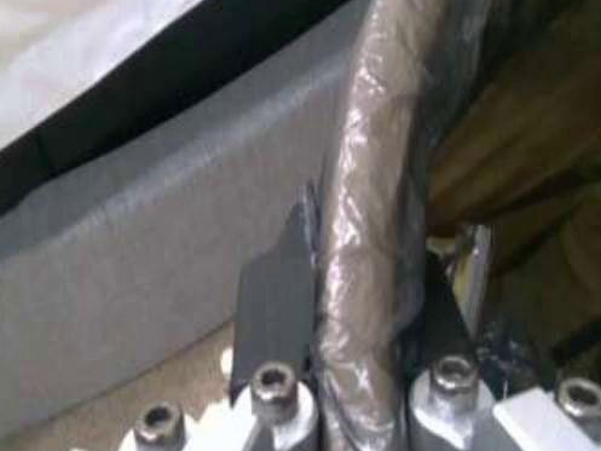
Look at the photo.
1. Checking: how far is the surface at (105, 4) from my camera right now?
approximately 32.7 cm
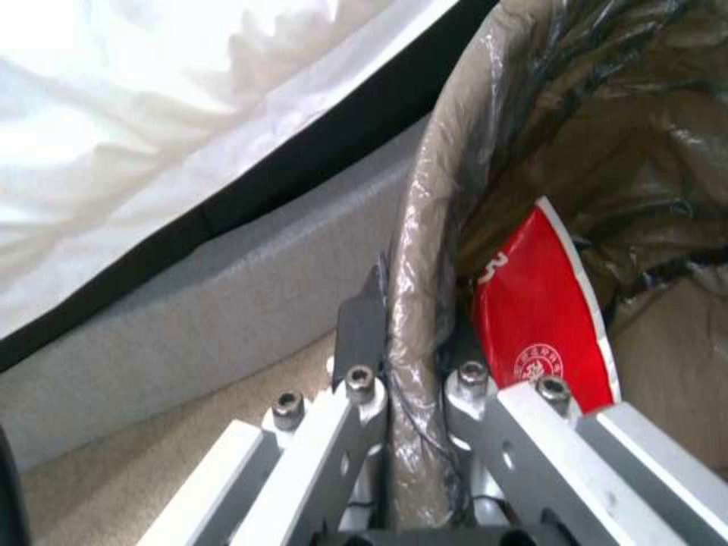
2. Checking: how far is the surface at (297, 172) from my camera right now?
approximately 41.6 cm
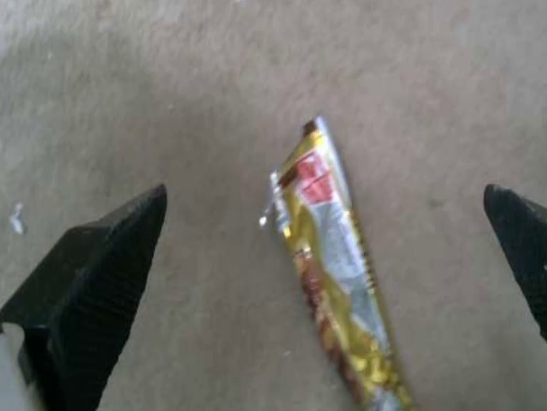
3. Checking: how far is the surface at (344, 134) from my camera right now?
approximately 28.1 cm
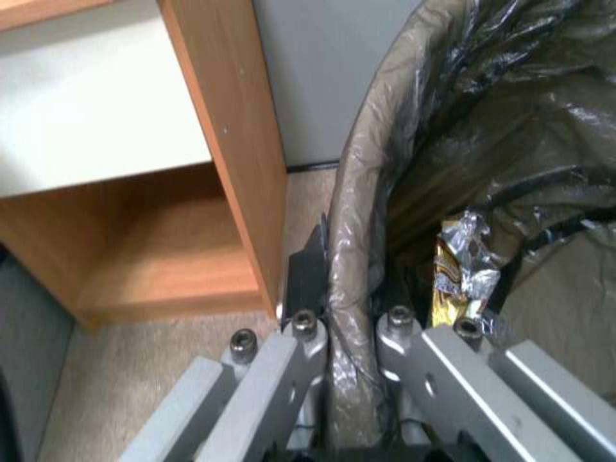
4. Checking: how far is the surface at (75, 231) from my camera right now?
approximately 56.3 cm
